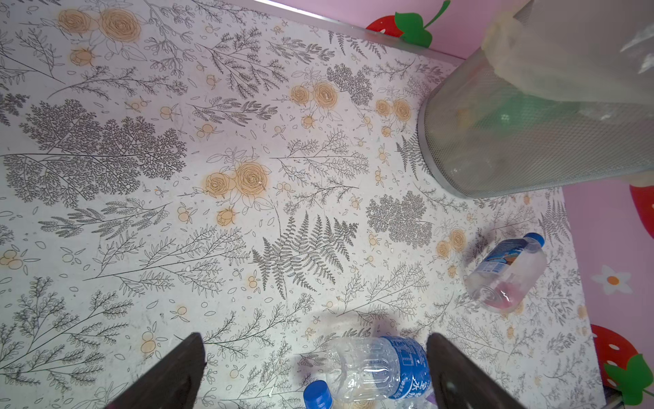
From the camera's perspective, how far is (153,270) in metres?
0.247

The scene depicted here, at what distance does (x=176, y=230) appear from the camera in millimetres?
260

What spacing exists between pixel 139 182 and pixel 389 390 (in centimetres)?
35.7

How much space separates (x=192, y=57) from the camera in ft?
0.957

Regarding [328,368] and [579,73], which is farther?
[328,368]

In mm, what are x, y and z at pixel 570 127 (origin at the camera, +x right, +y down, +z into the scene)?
(260, -82, 236)

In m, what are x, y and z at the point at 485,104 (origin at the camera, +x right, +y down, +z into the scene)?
(0.216, -0.131, 0.297)

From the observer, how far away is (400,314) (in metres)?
0.341

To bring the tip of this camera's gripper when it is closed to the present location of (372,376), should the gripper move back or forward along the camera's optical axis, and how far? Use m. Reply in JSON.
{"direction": "forward", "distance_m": 0.159}

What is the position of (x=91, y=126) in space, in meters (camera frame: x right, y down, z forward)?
(-0.246, -0.086, 0.246)

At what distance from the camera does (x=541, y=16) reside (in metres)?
0.218

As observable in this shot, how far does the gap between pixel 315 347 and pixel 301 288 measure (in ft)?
0.235

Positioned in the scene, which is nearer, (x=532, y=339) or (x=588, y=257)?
(x=532, y=339)

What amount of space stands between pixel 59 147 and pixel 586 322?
0.922m

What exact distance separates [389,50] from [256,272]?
1.358ft

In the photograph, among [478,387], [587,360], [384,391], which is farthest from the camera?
[587,360]

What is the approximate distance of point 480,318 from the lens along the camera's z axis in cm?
39.2

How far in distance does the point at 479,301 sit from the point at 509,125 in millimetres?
266

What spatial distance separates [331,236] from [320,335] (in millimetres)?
122

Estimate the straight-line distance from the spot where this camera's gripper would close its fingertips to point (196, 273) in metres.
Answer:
0.217

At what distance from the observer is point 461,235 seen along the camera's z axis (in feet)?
1.326

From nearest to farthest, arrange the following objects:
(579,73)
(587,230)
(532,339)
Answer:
1. (579,73)
2. (532,339)
3. (587,230)

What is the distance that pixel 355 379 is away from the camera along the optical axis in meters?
0.245

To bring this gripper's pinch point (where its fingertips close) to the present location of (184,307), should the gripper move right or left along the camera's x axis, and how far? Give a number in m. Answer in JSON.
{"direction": "left", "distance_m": 0.148}

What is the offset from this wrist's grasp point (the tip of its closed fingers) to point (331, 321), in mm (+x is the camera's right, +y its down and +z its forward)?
(17, 86, 210)

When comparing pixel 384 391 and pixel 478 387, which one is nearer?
pixel 478 387

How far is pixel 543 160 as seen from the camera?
27.8 cm
